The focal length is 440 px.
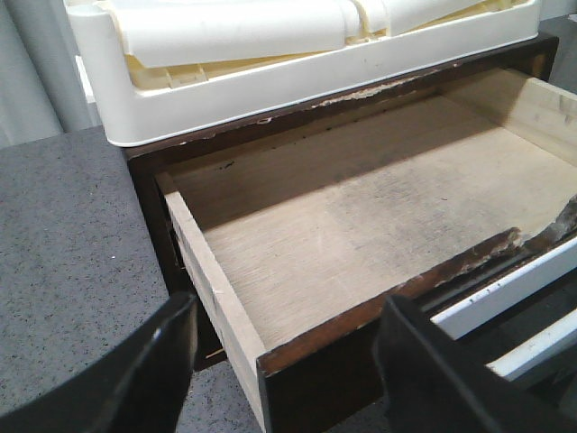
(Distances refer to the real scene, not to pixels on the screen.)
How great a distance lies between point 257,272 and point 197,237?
0.240 feet

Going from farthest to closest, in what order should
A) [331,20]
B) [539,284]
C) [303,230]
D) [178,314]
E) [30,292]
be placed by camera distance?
[30,292]
[303,230]
[331,20]
[539,284]
[178,314]

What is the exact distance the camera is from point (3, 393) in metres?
0.37

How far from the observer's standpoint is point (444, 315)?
204 millimetres

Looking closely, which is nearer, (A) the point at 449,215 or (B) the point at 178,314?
(B) the point at 178,314

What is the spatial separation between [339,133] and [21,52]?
0.49m

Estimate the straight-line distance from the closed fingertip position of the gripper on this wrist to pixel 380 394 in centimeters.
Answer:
13.5

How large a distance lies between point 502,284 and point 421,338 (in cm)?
14.7

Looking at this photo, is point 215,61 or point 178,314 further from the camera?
point 215,61

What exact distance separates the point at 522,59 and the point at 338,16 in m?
0.17

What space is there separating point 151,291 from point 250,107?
0.25 metres

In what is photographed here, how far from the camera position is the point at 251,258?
1.029ft

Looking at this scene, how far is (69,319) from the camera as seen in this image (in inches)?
16.66

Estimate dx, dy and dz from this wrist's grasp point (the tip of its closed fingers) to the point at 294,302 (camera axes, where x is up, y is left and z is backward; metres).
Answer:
(-0.033, -0.004, -0.167)

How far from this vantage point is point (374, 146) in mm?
408

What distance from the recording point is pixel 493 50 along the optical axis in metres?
0.34

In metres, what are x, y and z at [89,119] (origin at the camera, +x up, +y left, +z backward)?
(0.131, 0.331, -0.744)

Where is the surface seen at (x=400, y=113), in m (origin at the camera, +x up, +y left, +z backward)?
(0.086, -0.112, -0.448)

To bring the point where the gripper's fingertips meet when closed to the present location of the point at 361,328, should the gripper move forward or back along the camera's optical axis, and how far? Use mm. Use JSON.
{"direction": "forward", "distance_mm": 62}

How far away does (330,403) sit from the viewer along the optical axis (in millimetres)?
200

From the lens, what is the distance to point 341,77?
0.29 m

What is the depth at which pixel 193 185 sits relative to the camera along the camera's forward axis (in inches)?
14.66

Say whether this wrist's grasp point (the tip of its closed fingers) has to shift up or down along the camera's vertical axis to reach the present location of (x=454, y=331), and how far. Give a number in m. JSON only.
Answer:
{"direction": "down", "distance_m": 0.031}

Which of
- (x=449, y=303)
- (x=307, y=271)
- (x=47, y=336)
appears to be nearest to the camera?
(x=449, y=303)

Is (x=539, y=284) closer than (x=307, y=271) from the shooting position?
Yes

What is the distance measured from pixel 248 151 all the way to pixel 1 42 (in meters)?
0.44

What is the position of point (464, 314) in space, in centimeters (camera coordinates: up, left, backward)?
(-5.4, -8.3, -21.1)
